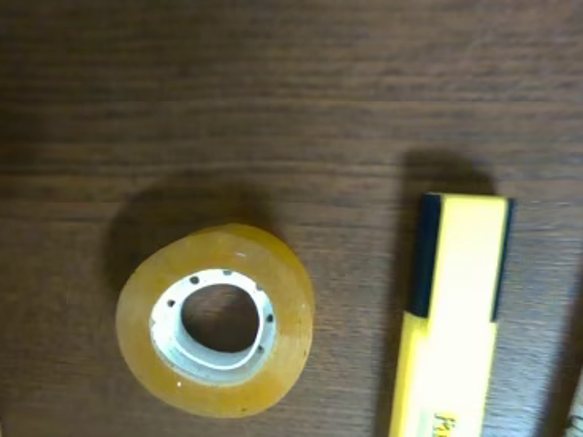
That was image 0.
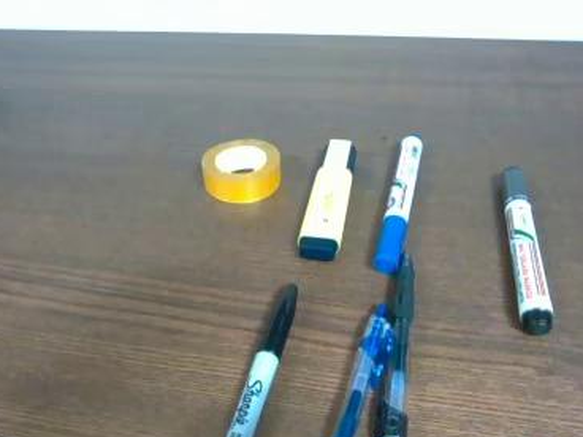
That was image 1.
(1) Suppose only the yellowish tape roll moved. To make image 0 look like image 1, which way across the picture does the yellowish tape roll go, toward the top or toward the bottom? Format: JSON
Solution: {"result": "toward the top"}
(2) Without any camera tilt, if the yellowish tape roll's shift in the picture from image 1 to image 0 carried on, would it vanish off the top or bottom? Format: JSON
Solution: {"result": "bottom"}
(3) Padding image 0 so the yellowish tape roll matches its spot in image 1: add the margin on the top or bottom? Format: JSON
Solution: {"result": "bottom"}
